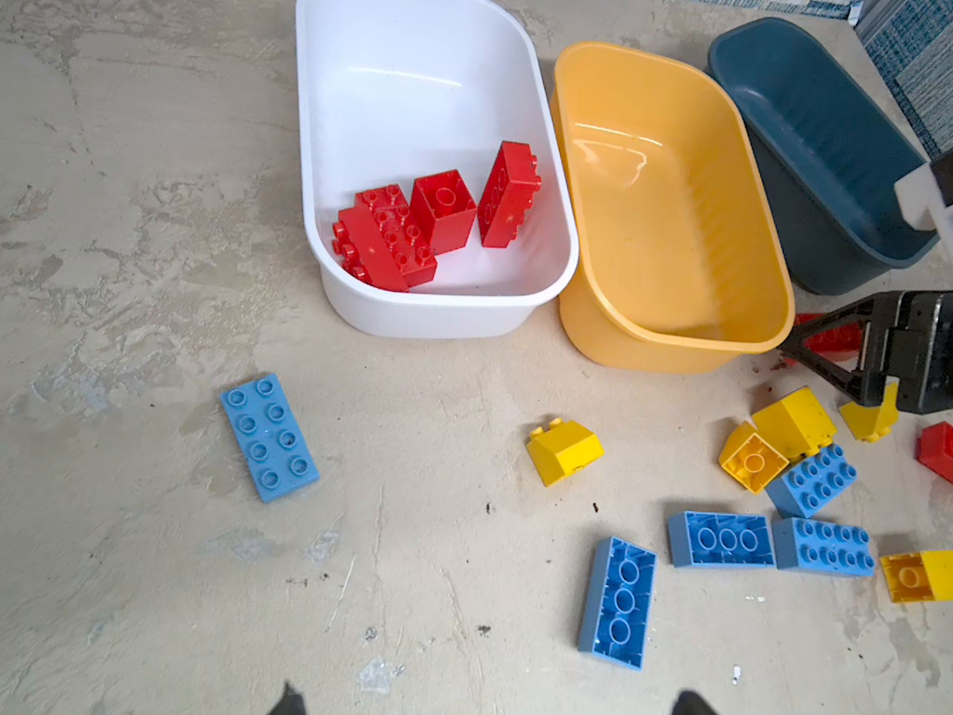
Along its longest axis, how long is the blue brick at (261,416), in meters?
0.064 meters.
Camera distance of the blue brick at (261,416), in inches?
11.6 inches.
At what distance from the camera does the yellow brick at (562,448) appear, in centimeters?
31.8 centimeters.
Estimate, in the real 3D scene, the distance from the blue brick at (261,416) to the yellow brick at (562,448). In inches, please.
6.9 inches.
